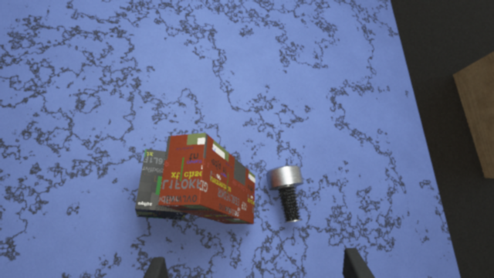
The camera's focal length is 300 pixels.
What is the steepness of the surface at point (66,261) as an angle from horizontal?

~0°.

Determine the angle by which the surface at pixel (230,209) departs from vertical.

~36°.

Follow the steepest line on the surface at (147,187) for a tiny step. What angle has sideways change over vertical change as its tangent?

~90°.

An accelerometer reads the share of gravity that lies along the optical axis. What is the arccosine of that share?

~27°.

